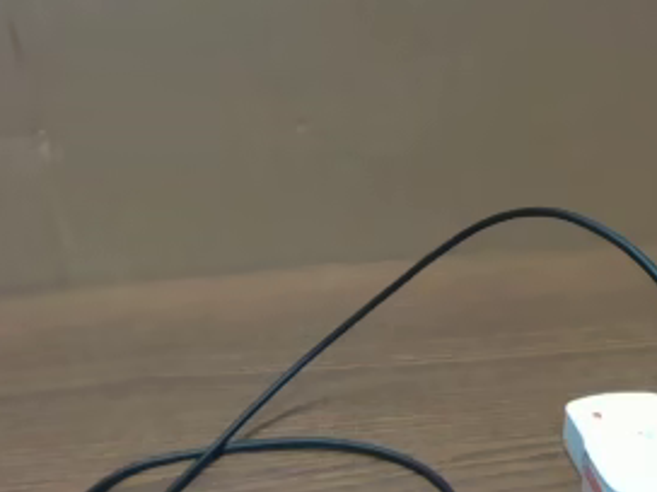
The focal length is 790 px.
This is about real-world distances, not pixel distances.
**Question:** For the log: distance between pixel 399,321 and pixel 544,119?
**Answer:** About 20.0 cm.

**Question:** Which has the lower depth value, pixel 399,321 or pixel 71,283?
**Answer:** Pixel 399,321.

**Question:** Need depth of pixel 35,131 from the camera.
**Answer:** About 59.5 cm.

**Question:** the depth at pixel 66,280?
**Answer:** About 63.6 cm.

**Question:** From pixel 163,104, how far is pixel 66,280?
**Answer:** About 16.5 cm.

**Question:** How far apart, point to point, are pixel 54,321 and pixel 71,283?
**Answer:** About 6.6 cm.

